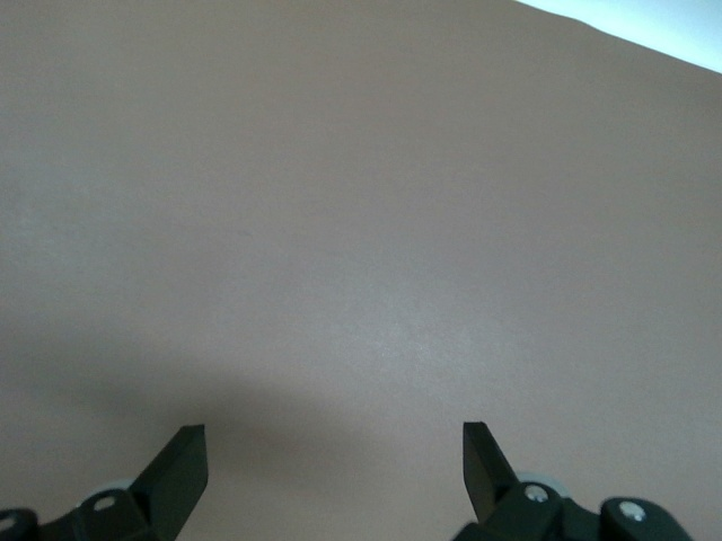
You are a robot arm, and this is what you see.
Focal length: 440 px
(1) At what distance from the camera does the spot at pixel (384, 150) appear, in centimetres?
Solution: About 36.8 cm.
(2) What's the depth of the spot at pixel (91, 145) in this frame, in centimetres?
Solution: About 34.6 cm.
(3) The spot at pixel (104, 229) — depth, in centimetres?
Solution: About 33.4 cm.
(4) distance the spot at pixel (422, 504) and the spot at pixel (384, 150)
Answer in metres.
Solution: About 0.279 m.
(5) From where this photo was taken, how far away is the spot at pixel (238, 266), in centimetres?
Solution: About 33.9 cm.
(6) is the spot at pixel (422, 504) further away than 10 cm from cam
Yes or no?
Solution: Yes.
